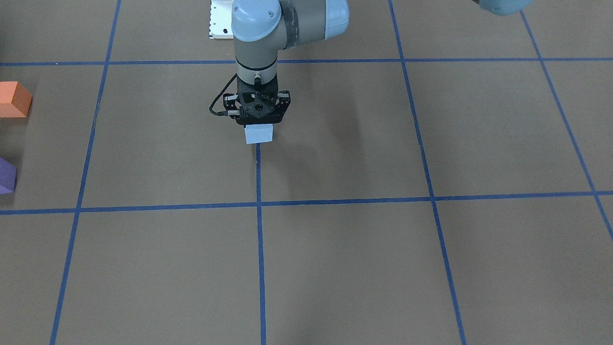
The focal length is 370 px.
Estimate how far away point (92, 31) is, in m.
1.015
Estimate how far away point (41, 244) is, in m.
0.779
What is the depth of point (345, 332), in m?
0.732
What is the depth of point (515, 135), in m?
0.941
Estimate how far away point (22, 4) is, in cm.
103.5
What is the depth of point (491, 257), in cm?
81.0
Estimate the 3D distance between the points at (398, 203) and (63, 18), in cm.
101.0
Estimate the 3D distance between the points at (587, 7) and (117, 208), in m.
1.456
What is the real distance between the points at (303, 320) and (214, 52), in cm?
70.3
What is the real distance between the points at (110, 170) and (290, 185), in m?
0.413
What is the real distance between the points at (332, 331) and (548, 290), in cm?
47.0
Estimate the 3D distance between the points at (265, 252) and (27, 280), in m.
0.482
